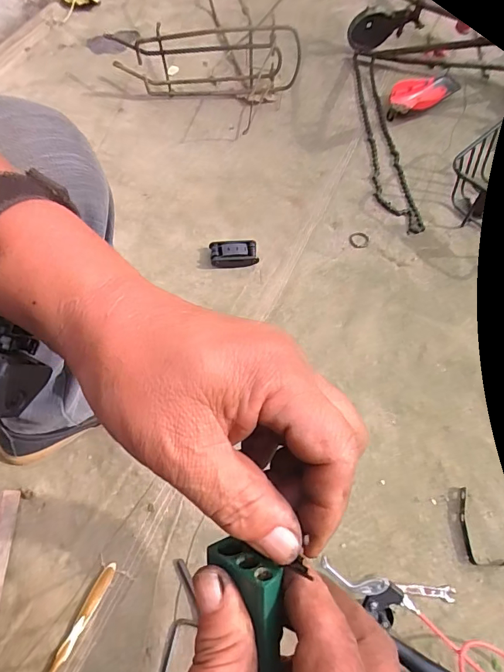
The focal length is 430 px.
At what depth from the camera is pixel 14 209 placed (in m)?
0.184

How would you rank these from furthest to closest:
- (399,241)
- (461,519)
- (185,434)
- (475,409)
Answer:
1. (399,241)
2. (475,409)
3. (461,519)
4. (185,434)

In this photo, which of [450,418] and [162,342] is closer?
[162,342]

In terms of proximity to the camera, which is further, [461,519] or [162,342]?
[461,519]

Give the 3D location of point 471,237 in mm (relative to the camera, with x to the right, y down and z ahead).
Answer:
(410, -184, 808)

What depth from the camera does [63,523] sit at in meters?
0.616

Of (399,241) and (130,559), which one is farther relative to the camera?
(399,241)

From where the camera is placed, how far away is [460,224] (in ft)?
2.683

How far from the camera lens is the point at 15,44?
3.402ft

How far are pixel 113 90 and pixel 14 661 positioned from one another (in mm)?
1049

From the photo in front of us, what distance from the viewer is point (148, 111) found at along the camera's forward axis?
3.080ft

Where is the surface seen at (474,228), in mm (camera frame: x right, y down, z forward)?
(416, -201, 811)

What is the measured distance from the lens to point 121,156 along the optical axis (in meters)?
0.865

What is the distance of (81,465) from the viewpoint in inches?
25.43

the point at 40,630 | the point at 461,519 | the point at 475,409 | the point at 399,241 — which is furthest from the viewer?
the point at 399,241

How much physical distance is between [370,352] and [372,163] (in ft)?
1.325

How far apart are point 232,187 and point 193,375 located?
0.764 m

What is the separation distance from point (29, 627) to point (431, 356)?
2.287 feet

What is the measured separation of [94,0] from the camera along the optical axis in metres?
1.080

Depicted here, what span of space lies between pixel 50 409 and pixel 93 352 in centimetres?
40.1

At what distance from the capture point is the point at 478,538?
2.012 ft

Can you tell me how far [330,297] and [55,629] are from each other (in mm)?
630

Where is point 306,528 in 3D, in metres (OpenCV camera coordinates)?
(0.021, 0.075, 0.169)
